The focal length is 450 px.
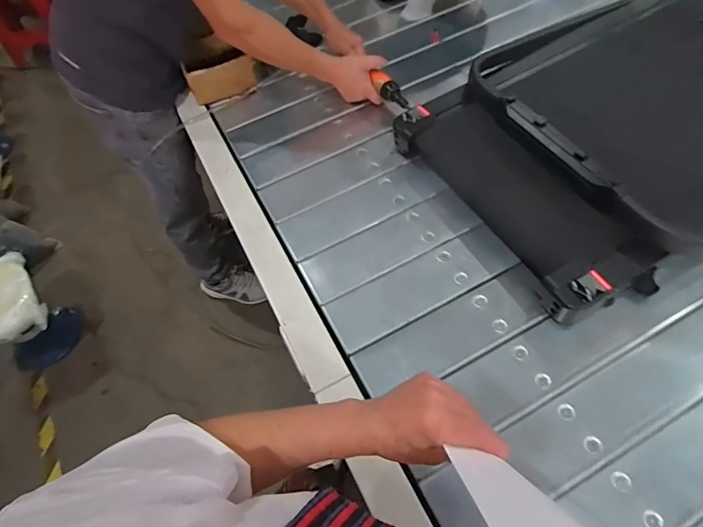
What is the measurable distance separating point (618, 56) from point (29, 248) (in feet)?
6.878

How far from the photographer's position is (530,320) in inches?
27.73

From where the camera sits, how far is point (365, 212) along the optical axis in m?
0.853

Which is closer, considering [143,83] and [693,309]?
[693,309]

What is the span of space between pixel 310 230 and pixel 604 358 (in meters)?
0.528

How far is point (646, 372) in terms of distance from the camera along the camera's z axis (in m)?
0.641

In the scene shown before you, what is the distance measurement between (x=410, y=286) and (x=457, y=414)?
0.415 meters

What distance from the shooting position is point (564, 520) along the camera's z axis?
0.302 metres

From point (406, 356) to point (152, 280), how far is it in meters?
1.337

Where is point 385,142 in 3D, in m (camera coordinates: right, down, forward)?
(0.072, -0.259, 0.950)

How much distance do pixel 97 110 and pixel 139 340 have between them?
0.940m

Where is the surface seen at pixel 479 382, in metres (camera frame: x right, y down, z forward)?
(0.188, 0.175, 0.651)

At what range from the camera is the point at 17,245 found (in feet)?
5.905

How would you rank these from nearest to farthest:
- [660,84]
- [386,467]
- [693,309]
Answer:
[386,467] → [693,309] → [660,84]

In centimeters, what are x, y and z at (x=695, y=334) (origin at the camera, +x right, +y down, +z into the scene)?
(51.6, 10.7, 66.4)

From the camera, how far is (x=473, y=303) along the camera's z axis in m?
0.719

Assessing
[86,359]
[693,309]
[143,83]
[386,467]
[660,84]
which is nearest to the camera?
[386,467]

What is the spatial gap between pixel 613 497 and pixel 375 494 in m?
0.301

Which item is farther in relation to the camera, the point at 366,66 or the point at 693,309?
the point at 366,66

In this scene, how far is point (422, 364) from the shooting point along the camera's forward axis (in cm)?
67.9

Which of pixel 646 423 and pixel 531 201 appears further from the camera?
pixel 531 201

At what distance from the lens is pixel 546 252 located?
90.7 cm

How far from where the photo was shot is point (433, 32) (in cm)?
116.0
